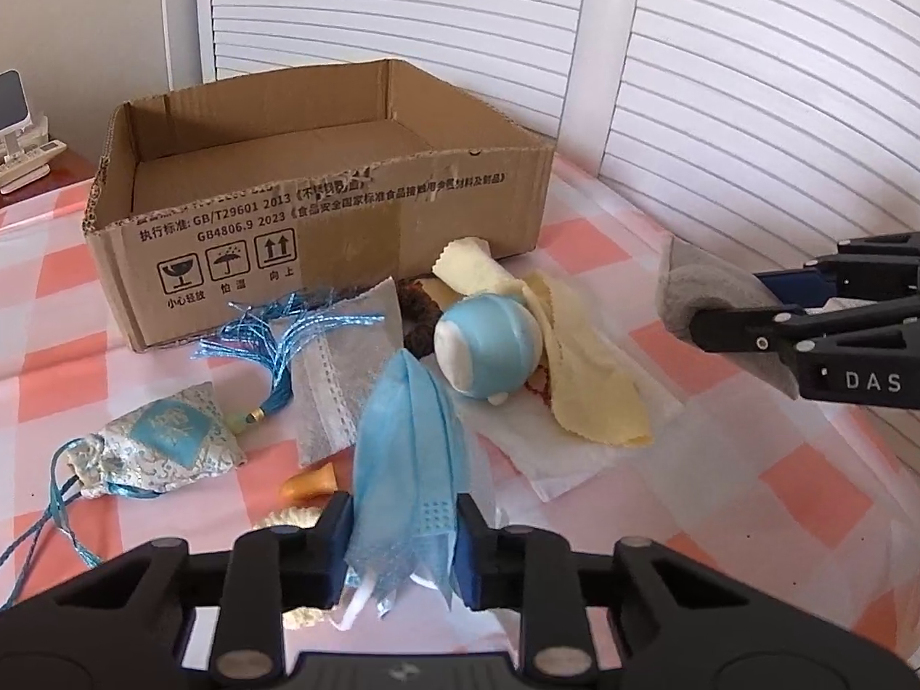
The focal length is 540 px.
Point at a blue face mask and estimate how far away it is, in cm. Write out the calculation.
Pixel: (411, 460)
Edges: (353, 487), (456, 496)
Size in the image = √((456 - 353)² + (496 - 487)²) = 103 px
True size ≈ 2.6 cm
Distance = focal length × true size / size in the image = 540 × 2.6 / 103 = 13.6 cm
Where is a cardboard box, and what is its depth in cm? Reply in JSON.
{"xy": [193, 208], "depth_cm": 21.7}
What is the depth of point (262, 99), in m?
0.412
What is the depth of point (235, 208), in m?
0.226
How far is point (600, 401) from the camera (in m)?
0.235
